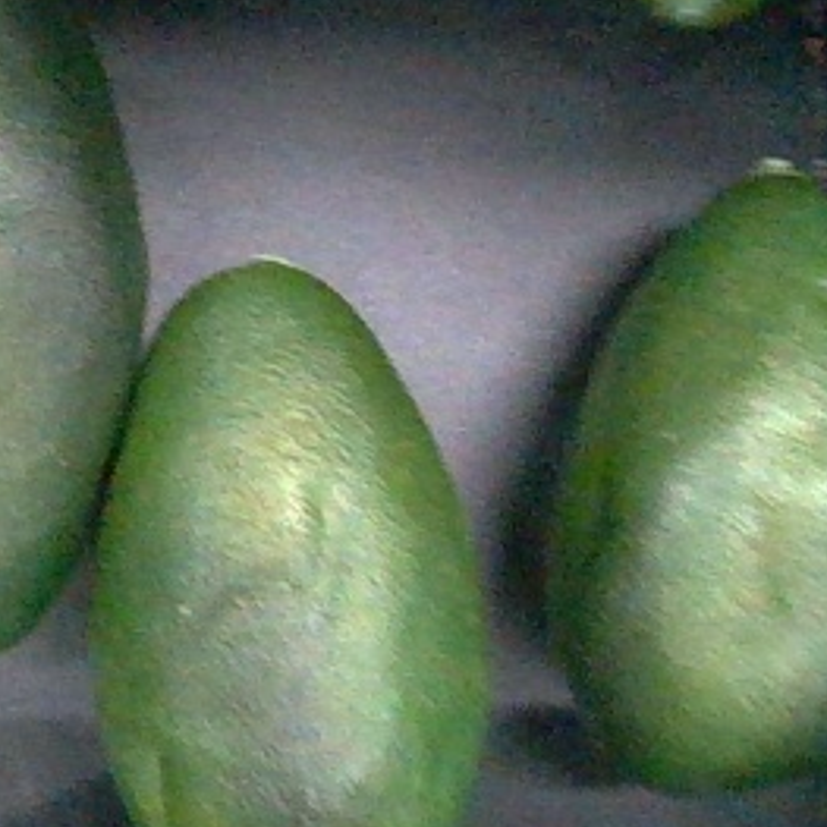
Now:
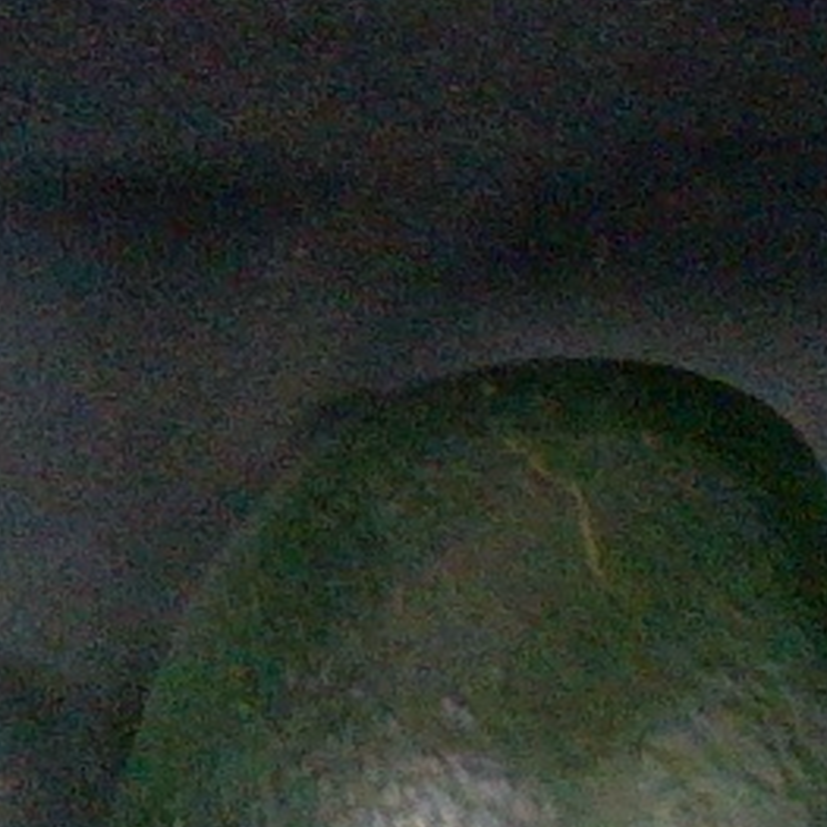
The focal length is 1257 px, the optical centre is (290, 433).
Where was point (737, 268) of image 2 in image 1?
[119, 7]
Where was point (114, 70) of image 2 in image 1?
out of view
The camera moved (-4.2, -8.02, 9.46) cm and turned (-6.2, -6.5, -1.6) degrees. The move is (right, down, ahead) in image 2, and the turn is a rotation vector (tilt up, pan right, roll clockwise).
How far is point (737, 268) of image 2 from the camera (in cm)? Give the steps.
In image 1: (119, 7)
Lens distortion: small
Without the rotation = (119, 7) rotated by (6.2, 6.5, 1.6) degrees = (273, -150)
Disparity in x = 273 - 737 = -464 px
Pixels from centre = 273 - 290 = -17 px
Depth = (focal length * move right - pixels from centre * move ahead) / disparity = (1257 * (-4.2) - (-17) * 9.46) / (-464) = (-5279.4 - (-160.82)) / (-464) = -5118.58 / (-464) = 11.0 cm
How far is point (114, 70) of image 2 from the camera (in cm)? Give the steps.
In image 1: out of view, so can't triangulate
Estimated depth ~ 10.6 cm
